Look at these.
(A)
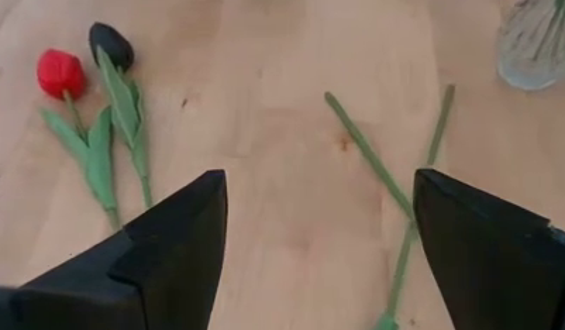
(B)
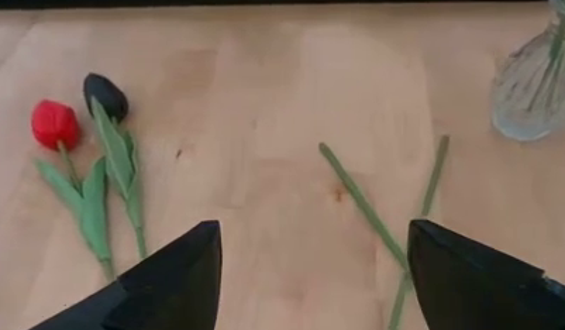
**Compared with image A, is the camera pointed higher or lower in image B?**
higher

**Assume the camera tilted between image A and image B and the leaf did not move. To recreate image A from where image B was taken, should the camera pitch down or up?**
down

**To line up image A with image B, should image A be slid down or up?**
down

